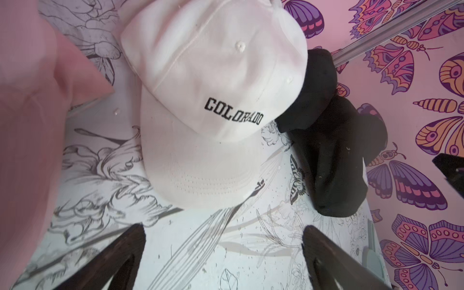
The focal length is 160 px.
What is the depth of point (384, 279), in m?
0.467
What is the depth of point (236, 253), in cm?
21.8
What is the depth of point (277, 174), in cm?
29.8
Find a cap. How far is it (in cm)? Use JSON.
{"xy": [216, 56], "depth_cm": 14.6}
